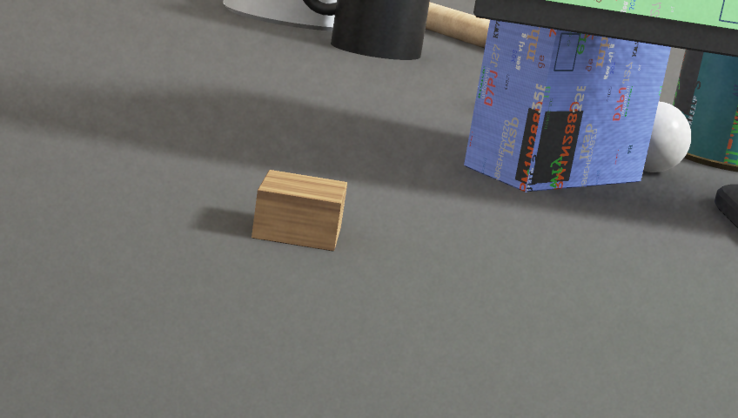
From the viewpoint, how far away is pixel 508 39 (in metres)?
0.562

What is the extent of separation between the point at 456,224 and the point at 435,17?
0.594 m

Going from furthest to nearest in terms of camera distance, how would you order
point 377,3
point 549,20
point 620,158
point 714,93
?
point 377,3 > point 714,93 > point 620,158 > point 549,20

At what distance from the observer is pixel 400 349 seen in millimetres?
355

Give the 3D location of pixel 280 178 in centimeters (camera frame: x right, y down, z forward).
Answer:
(-3.5, -1.2, 44.7)

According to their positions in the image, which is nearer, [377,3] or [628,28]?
[628,28]

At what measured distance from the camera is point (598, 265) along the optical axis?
1.533ft

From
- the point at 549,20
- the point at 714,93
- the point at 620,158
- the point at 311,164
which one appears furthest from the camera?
the point at 714,93

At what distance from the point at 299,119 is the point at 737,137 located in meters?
0.258

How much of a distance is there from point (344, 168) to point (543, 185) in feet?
0.329

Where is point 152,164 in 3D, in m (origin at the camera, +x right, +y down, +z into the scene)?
(-0.097, -0.020, 0.512)

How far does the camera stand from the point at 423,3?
89.2cm

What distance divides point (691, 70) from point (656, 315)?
12.03 inches

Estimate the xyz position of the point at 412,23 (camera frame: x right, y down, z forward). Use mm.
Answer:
(34, -145, 888)

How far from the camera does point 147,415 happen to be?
29.1 cm

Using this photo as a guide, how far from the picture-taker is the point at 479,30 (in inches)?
39.69

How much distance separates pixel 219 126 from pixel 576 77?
185 millimetres

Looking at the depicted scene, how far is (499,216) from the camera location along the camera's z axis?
20.25 inches

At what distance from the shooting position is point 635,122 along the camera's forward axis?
599mm

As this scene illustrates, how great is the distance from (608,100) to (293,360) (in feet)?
0.983

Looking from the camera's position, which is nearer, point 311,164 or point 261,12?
point 311,164

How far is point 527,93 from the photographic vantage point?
555mm

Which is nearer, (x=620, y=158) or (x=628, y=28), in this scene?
(x=628, y=28)
